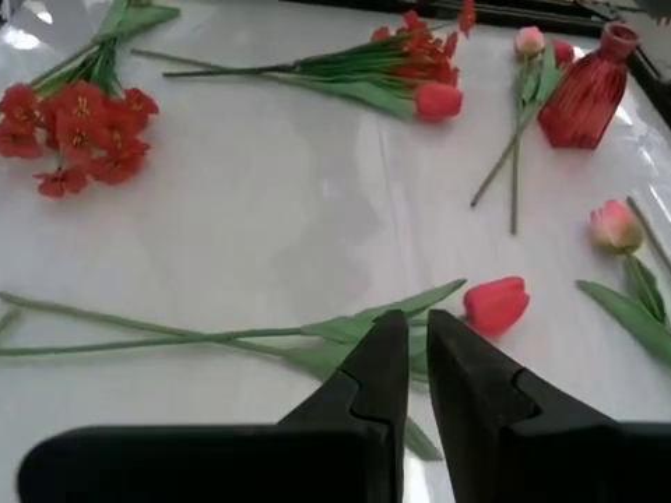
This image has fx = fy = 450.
The planar move that aligns the end effector with the leaf at (661, 343) is 7.7 in right and 4.6 in down.
To center on the pink tulip at (617, 236), the arm must translate right.
Along where the gripper points, the separation between its tips and the pink tulip at (617, 236) is 9.9 in.
Relative to the jaws, the side-to-side position of the red tulip at (496, 299) is 2.7 in right.
Measured against the claw, the stem at (9, 316) lies left.
Along the tool axis, the leaf at (661, 343) sits beyond the tool tip by 7.2 in.
